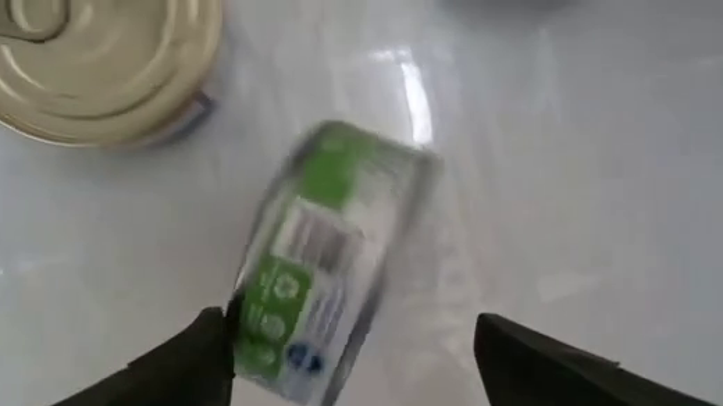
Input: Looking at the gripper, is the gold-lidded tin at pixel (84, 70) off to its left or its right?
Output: From what I can see, left.
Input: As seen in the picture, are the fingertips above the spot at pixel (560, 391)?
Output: Yes.
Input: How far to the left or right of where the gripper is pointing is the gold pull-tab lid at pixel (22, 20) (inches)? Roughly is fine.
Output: Best guess: 4 inches to the left.
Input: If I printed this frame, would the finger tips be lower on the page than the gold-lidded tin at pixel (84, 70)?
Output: Yes.
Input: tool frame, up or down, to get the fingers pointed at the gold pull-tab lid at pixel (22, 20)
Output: You'd move up.
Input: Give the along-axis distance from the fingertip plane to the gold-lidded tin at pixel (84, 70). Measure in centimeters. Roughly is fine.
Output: Close to 5 centimeters.
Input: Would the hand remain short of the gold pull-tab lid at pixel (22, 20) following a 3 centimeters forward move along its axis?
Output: Yes.
